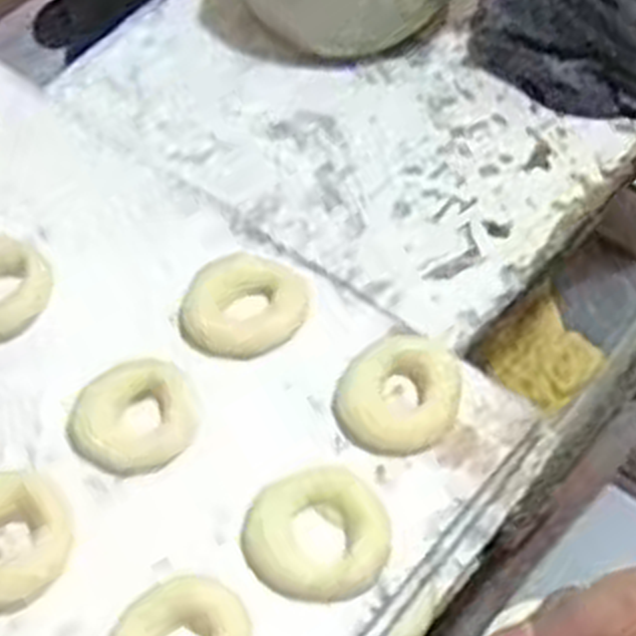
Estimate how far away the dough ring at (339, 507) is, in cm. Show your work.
Edge pixels: (240, 536), (392, 535)
Actual size ~ 7.8 cm
Apparent size = sqrt((392 - 240)**2 + (536 - 535)**2) = 152 px
Focal length ~ 1260 px
Distance from the camera = focal length * actual size / apparent size = 1260 * 7.8 / 152 = 64.7 cm
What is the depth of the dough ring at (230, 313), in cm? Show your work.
Edge pixels: (179, 308), (311, 307)
Actual size ~ 7.7 cm
Apparent size = sqrt((311 - 179)**2 + (308 - 307)**2) = 132 px
Distance from the camera = focal length * actual size / apparent size = 1260 * 7.7 / 132 = 73.5 cm
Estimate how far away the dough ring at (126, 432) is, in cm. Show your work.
Edge pixels: (68, 417), (198, 417)
Actual size ~ 7.2 cm
Apparent size = 198 - 68 = 130 px
Distance from the camera = focal length * actual size / apparent size = 1260 * 7.2 / 130 = 69.8 cm
